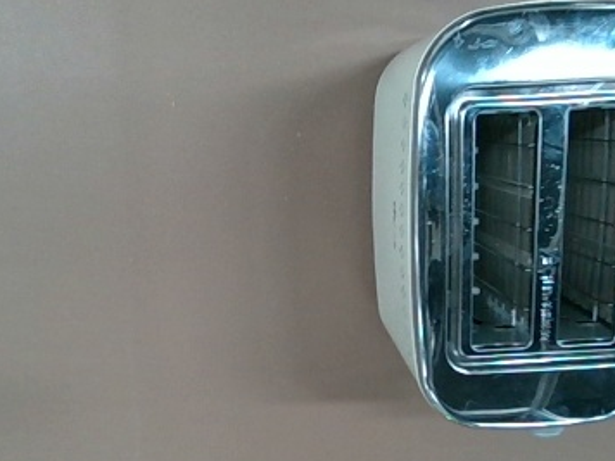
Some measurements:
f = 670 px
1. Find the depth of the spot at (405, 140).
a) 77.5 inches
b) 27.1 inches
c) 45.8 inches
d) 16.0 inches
d
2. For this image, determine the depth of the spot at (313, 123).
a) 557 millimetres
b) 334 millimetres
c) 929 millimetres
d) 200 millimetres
a
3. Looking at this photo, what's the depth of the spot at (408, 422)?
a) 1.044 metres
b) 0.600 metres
b
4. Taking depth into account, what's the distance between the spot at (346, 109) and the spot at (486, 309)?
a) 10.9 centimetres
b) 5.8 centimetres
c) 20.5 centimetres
c
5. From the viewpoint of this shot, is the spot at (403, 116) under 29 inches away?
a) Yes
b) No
a
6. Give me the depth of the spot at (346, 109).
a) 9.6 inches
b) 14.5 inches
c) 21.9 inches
c
